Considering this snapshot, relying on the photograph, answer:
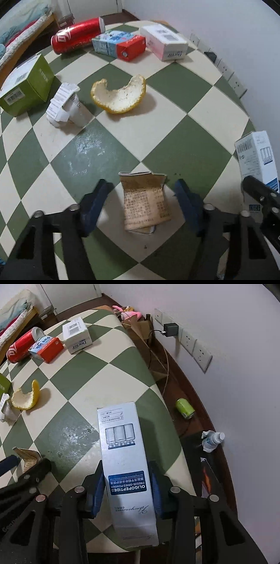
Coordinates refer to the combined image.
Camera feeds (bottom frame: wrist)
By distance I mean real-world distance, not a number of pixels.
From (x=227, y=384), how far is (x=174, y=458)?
14.27 inches

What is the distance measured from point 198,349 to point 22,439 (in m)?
0.56

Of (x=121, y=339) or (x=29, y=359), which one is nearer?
(x=121, y=339)

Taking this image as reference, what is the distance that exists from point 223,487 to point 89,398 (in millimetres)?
631

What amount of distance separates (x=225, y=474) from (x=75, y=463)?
0.57 metres

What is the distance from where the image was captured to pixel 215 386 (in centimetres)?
40.8

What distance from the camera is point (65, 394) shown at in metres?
0.17

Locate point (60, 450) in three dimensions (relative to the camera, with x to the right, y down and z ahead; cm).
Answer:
(-9.6, 3.2, 13.8)

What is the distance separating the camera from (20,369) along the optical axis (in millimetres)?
213

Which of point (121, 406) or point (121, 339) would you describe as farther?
point (121, 339)

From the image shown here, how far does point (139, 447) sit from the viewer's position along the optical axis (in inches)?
3.85

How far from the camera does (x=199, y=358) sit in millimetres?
423

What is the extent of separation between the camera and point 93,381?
16.8 centimetres

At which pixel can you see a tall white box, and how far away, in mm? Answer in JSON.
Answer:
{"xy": [128, 465], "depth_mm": 93}

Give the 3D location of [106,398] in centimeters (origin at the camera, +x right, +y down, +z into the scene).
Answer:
(-4.1, -3.1, 15.7)

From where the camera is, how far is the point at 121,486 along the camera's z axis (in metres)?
0.09

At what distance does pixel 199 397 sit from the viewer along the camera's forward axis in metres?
0.54

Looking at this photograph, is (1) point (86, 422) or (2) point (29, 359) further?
(2) point (29, 359)
